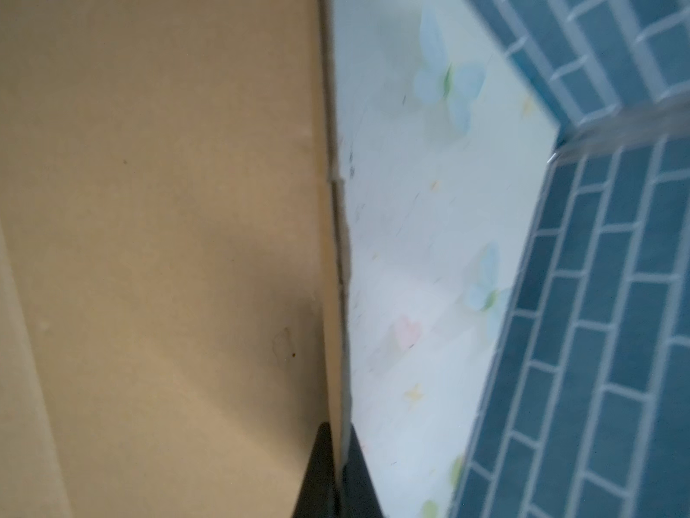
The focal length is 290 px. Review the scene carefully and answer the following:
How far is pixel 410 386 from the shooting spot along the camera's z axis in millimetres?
313

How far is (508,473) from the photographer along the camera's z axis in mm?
380

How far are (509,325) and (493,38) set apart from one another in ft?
1.175

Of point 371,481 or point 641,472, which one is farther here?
point 641,472

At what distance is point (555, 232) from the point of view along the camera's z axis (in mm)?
459

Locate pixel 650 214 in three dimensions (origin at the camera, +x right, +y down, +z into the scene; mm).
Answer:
(375, -51, 379)

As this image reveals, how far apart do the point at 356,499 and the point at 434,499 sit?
36.7 cm

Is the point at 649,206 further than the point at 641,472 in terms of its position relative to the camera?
Yes

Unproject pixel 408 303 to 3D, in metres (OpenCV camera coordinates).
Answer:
(0.066, 0.045, 0.307)

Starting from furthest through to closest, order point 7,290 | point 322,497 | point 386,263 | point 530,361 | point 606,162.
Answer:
point 606,162
point 530,361
point 386,263
point 7,290
point 322,497

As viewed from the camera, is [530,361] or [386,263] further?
[530,361]

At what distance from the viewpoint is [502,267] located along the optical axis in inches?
15.23

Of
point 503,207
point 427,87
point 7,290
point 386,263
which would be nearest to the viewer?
point 7,290

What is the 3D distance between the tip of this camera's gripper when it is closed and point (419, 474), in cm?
30.4

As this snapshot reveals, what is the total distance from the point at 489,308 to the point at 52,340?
406mm

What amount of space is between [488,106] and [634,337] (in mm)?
297

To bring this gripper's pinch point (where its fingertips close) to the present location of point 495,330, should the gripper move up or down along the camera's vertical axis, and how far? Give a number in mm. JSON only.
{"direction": "down", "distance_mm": 33}

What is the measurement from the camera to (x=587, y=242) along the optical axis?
1.377ft

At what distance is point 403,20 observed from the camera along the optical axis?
29.1 centimetres

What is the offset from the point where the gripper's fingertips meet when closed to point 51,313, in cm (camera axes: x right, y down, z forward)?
(-13.2, -3.0, 3.7)

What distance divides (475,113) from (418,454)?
1.207 feet

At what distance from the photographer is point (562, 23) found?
0.357 meters

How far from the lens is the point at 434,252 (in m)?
0.323

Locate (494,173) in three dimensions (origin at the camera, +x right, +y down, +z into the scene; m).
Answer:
(0.182, -0.097, 0.372)

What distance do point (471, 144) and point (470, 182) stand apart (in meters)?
0.040

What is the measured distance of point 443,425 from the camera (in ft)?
1.122

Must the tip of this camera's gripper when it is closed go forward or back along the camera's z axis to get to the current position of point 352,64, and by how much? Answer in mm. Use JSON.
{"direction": "forward", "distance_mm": 173}
